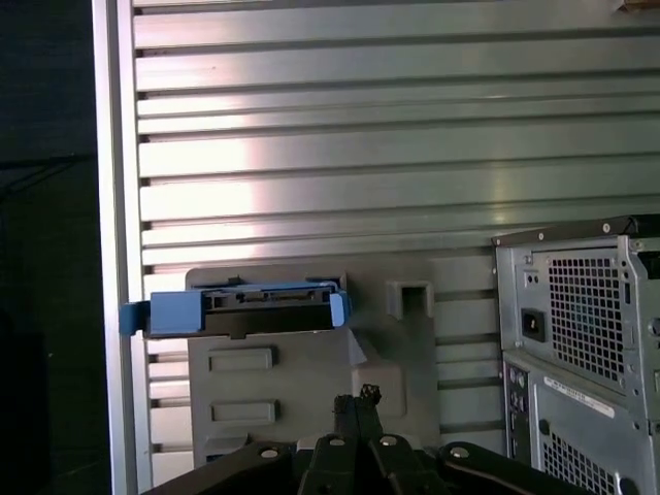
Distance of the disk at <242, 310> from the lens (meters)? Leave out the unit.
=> 0.212
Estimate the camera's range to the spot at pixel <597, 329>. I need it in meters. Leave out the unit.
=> 0.254
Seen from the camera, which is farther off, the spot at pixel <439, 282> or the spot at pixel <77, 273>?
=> spot at pixel <77, 273>
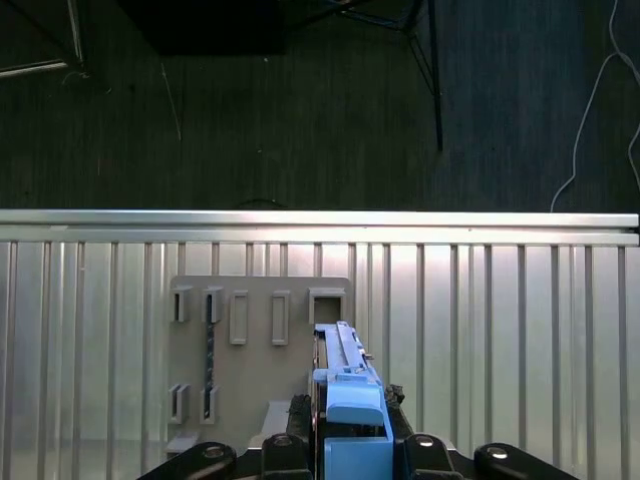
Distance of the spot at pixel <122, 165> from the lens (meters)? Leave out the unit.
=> 1.259
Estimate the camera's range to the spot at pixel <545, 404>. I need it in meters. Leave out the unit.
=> 0.452
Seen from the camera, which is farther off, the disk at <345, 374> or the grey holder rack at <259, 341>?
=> grey holder rack
